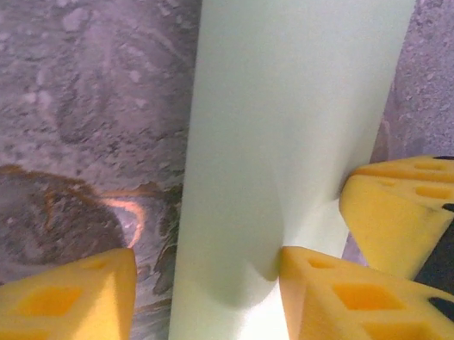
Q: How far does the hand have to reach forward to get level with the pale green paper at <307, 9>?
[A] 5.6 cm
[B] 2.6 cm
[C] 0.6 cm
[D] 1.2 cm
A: [B] 2.6 cm
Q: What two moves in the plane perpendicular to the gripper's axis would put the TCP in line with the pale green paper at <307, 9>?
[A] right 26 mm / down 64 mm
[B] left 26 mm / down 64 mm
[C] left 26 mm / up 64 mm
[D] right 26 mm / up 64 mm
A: [D] right 26 mm / up 64 mm
